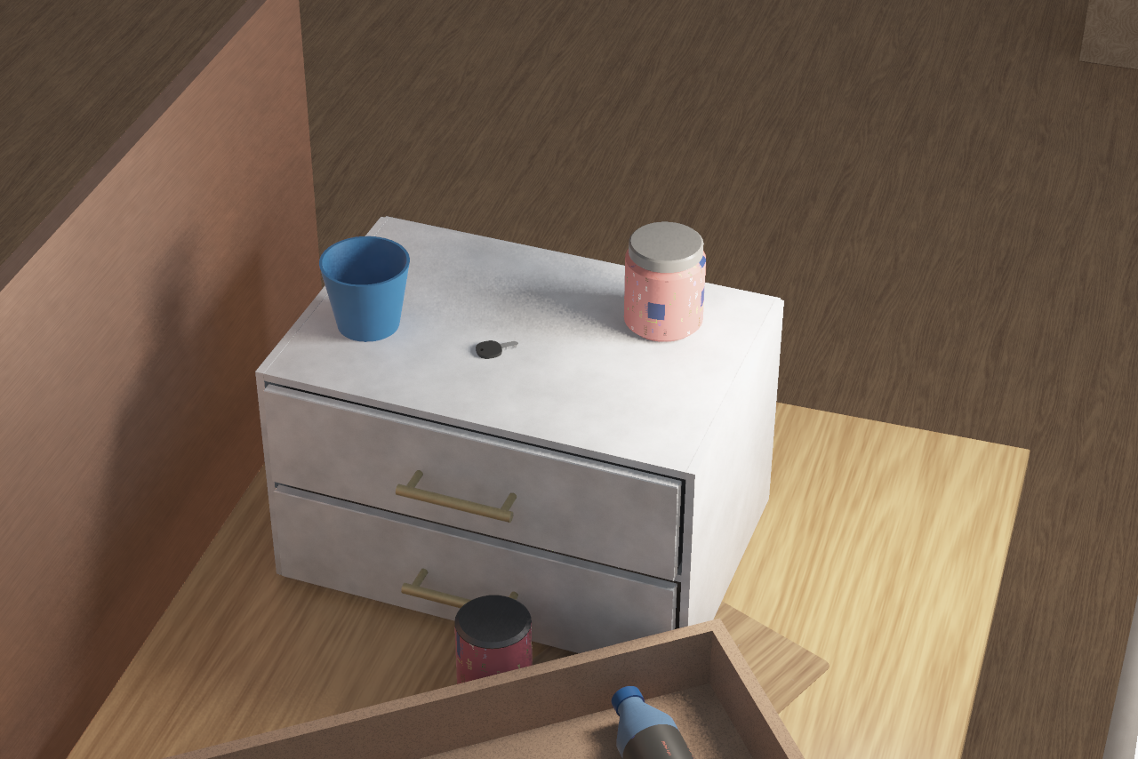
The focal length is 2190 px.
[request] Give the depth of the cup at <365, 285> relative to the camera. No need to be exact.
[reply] 7ft
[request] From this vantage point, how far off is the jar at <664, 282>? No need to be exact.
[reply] 7ft
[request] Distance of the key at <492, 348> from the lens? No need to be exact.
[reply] 7ft
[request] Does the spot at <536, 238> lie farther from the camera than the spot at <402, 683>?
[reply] Yes
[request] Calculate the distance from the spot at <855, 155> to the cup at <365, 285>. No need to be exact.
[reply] 8ft
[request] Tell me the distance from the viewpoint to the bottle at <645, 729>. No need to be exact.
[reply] 7ft
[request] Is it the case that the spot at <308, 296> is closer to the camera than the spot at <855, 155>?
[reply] Yes
